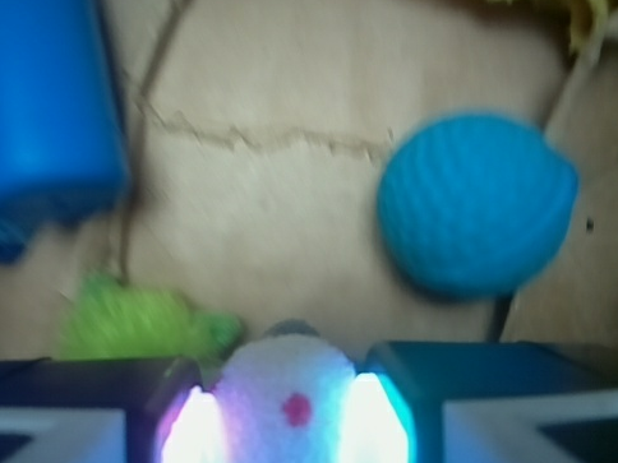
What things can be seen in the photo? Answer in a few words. Blue boxy object, blue textured ball, green object, whitish object with red spot, gripper fingers, cardboard, yellowish object
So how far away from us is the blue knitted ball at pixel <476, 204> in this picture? 82 mm
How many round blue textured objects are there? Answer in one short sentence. There is one round blue textured object.
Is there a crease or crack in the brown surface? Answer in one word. Yes
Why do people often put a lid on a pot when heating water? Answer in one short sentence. A lid keeps the heat in so the water boils faster.
